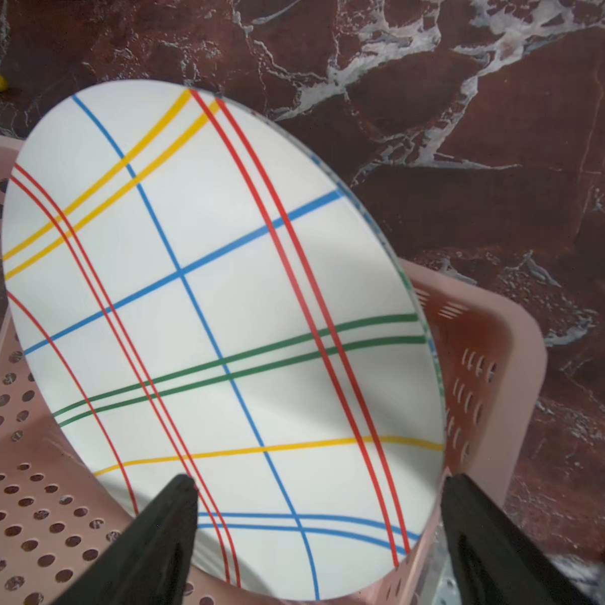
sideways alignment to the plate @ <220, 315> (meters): 0.040 to the left
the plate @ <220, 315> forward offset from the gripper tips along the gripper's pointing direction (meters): 0.055
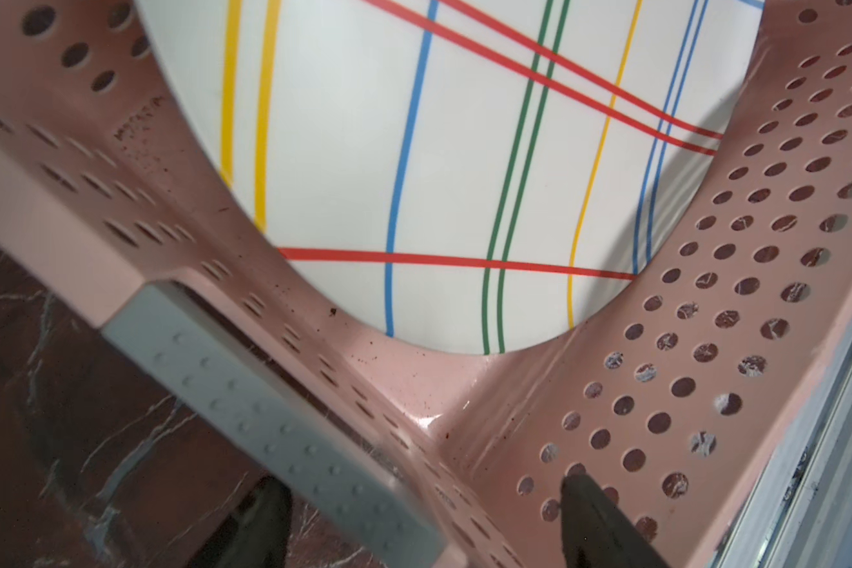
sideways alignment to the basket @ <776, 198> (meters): 0.142 to the right
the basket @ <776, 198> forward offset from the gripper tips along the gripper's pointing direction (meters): 0.101
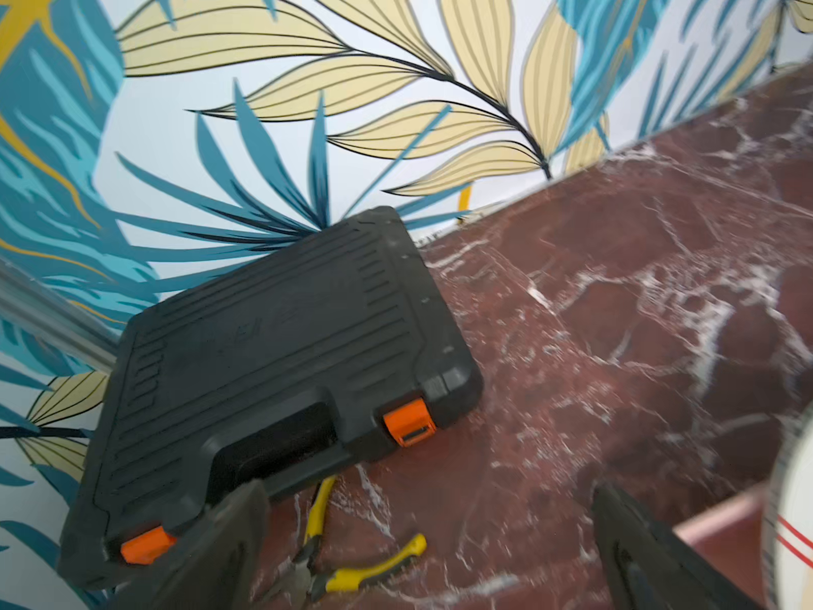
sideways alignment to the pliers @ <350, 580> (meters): 0.060 to the left
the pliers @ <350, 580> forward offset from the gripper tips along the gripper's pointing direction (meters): 0.086
